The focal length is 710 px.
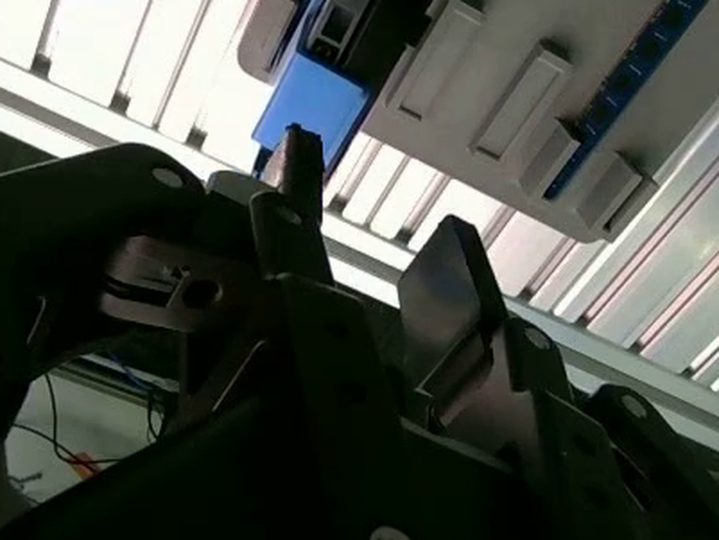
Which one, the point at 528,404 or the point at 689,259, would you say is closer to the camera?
the point at 528,404

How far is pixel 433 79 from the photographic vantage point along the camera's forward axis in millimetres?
319

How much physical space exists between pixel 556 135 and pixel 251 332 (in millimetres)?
272

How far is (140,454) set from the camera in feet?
0.23

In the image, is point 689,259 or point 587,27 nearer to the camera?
point 587,27

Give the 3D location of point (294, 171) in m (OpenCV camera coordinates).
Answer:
(-0.012, -0.019, 0.136)

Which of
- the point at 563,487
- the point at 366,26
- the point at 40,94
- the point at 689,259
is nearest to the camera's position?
the point at 563,487

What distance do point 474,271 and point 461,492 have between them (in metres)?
0.06

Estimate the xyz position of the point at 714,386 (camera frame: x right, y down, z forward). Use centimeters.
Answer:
(21.3, 7.0, 43.8)

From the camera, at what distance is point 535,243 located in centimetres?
38.1

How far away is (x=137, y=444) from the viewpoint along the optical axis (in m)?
1.38

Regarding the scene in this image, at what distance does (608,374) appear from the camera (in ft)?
1.41

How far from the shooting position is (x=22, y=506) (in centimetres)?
6.8

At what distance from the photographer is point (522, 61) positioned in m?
0.32

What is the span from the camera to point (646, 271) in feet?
1.29

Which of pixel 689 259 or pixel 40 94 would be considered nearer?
pixel 40 94

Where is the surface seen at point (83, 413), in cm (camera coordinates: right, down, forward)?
(-53.4, 27.8, 134.6)

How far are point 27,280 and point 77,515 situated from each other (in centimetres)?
3.2

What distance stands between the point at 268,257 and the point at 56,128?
0.28 metres

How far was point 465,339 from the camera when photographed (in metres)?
0.13

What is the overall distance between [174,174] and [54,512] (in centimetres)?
6.0

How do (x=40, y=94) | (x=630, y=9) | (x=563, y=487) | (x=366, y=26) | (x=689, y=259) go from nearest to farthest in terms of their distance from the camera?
(x=563, y=487)
(x=366, y=26)
(x=630, y=9)
(x=40, y=94)
(x=689, y=259)

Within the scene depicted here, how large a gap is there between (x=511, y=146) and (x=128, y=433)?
1.22 m
